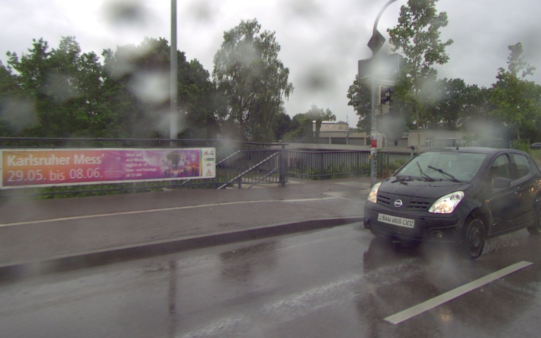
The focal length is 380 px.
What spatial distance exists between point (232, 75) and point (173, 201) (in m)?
35.6

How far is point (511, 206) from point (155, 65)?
33.7 m

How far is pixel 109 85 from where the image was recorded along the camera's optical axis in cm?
3291

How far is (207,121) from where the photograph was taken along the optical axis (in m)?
49.1

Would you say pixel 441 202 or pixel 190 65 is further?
pixel 190 65

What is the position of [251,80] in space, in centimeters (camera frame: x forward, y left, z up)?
(3870, 194, 870)

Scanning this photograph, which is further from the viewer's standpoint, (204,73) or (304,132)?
(304,132)

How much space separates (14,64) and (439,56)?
98.0 ft

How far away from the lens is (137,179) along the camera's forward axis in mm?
9206

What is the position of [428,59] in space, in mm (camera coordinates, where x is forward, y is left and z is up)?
(17711, -7274, 4846)

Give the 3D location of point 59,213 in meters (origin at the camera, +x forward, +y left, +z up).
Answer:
(6.62, 3.72, -0.76)

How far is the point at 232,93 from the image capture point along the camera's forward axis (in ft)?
140

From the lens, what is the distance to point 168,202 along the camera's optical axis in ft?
26.6

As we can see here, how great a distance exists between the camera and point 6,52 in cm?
2941

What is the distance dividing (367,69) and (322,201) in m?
5.61

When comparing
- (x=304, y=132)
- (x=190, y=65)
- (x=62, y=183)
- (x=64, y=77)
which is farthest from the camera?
(x=304, y=132)

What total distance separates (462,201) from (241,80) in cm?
3842

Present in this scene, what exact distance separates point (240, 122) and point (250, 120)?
15.0 ft

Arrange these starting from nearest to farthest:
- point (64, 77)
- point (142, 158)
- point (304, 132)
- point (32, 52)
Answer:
point (142, 158) → point (32, 52) → point (64, 77) → point (304, 132)

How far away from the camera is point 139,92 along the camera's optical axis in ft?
114

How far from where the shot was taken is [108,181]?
8.79 metres

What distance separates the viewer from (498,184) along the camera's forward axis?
5420 millimetres

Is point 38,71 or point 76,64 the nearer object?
point 38,71
